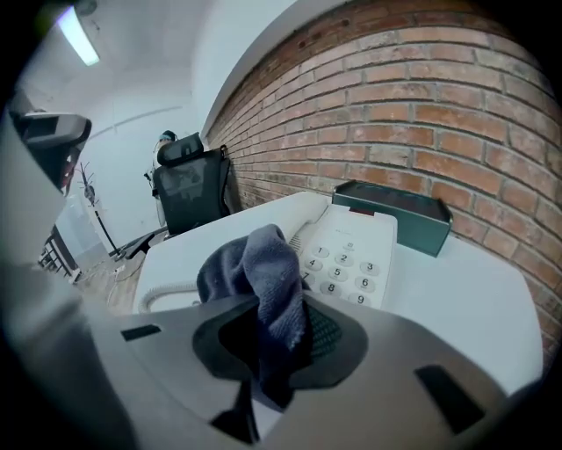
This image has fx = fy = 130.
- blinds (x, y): No blinds in view.
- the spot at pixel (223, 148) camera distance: 124.6 centimetres.
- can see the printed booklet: False.
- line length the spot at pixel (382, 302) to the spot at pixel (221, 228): 36.0 centimetres.
